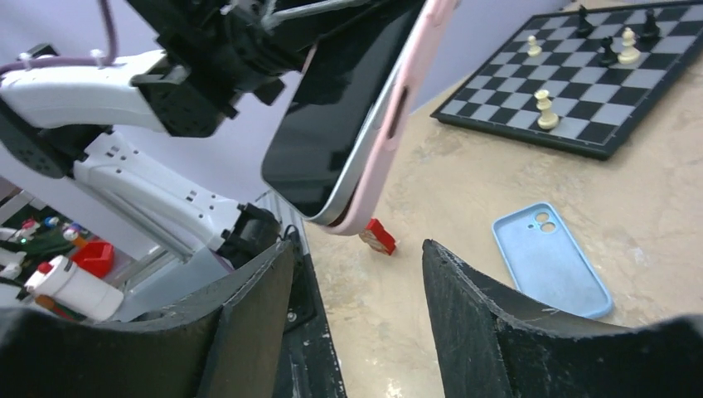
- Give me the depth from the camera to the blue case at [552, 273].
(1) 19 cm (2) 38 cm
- 2
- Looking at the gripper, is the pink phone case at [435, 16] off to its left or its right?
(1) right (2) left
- 1
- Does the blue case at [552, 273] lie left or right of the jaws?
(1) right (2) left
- 1
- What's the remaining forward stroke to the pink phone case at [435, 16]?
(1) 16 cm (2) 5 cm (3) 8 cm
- 2
